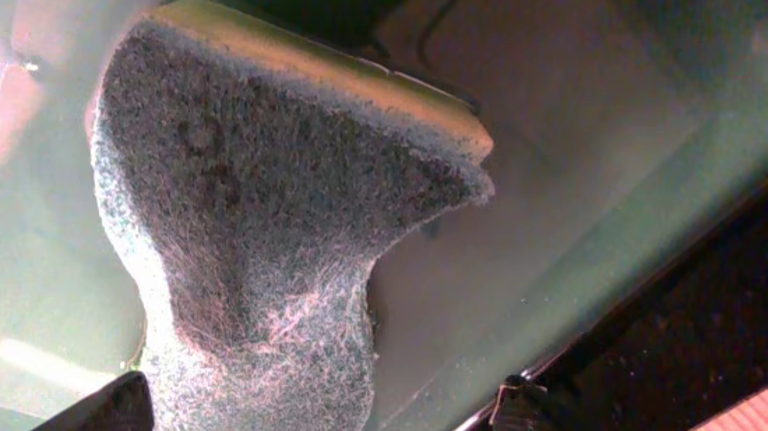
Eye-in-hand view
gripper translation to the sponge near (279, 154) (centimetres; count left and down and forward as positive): (+1, -5, +0)
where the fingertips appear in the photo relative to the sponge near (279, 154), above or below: below
